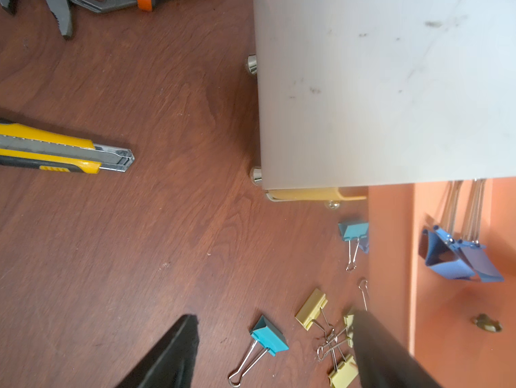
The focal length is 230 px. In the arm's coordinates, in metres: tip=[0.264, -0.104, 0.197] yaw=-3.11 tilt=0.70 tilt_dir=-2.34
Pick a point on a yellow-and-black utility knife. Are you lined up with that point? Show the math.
Yellow-and-black utility knife: at (51, 151)
Where the gripper would land if it went straight down: (192, 237)
Gap right in the image ≈ -0.112 m
Gap up in the image ≈ 0.081 m
Image right, in the arm's axes = (cos(yaw), sin(yaw)) = (cos(-3.11), sin(-3.11)) = (-1.000, -0.032)
Image up, in the arm's axes = (-sin(yaw), cos(yaw)) = (0.032, -1.000)
Move = gap right * image right + gap up * image up = -0.112 * (-1.000, -0.032) + 0.081 * (0.032, -1.000) = (0.115, -0.077) m
Target = tip + move = (0.264, -0.104) + (0.115, -0.077) = (0.379, -0.181) m
Length of the move = sqrt(0.115^2 + (-0.077)^2) = 0.138 m
Lined up (within 0.02 m)? 0.138 >= 0.02, so no
